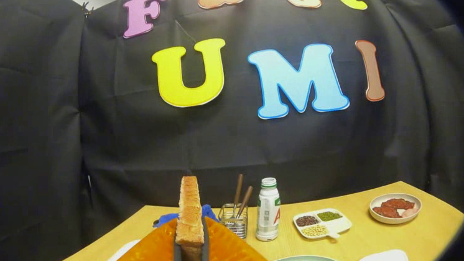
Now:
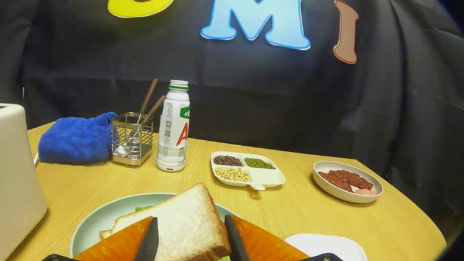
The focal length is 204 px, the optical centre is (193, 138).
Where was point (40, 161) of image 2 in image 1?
hidden
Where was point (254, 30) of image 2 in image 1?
[302, 101]
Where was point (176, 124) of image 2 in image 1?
[272, 212]
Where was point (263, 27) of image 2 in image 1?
[309, 97]
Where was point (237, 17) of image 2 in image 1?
[285, 91]
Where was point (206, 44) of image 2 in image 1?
[265, 124]
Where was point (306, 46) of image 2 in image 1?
[347, 104]
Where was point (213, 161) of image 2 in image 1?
[296, 223]
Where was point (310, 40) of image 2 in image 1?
[347, 97]
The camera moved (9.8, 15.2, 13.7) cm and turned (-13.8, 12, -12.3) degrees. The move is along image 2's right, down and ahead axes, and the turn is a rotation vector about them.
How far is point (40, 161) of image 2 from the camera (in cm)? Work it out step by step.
Match in image 1: hidden, so can't triangulate
Estimated depth: about 37.9 cm
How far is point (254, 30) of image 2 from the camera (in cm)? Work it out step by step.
Match in image 1: (302, 101)
Lens distortion: too large to triangulate
Estimated depth: about 55.1 cm
